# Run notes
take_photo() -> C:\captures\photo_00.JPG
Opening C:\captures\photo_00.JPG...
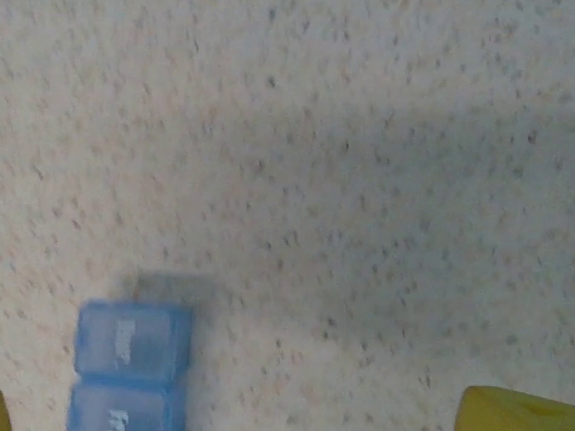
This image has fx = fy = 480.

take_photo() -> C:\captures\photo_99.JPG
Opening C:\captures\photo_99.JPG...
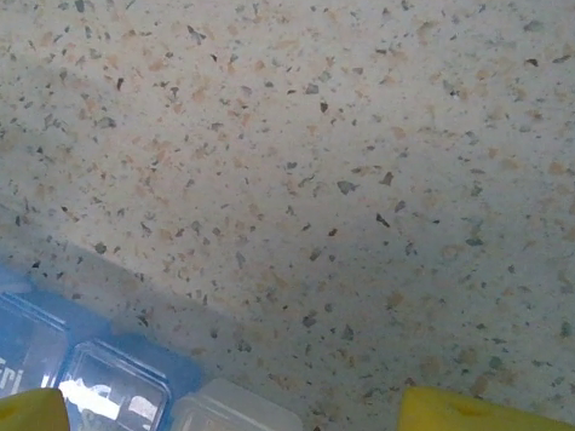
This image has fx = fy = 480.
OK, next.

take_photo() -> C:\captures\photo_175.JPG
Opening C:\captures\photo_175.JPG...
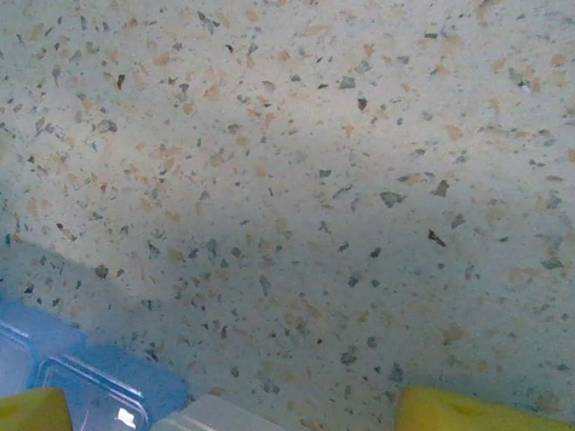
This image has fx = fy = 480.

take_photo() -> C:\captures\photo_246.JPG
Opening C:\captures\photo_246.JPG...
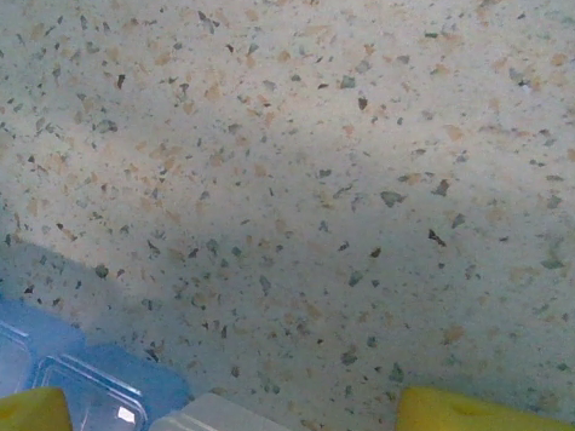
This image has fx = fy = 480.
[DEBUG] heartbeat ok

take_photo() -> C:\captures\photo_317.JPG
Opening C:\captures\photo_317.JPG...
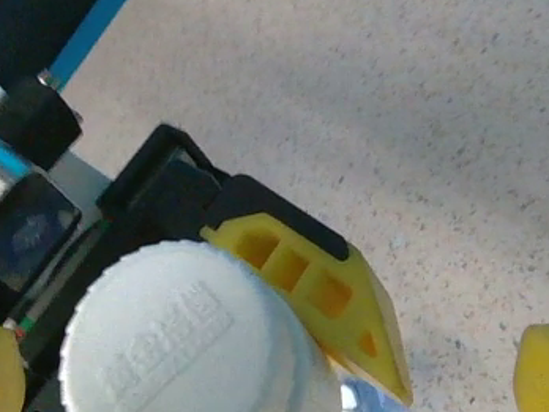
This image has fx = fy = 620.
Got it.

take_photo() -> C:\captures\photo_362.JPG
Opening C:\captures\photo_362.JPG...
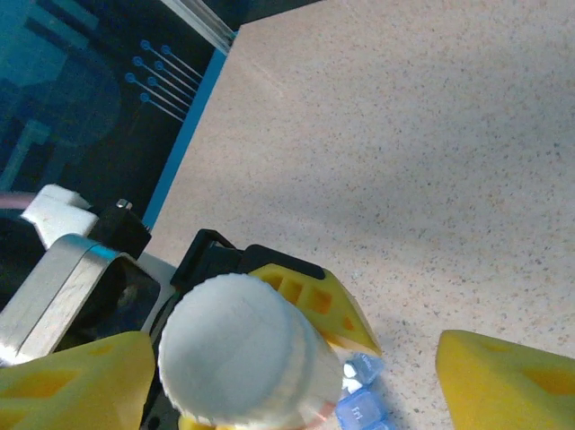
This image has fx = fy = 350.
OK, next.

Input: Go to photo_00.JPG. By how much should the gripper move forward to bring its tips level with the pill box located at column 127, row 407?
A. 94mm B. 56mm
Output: B
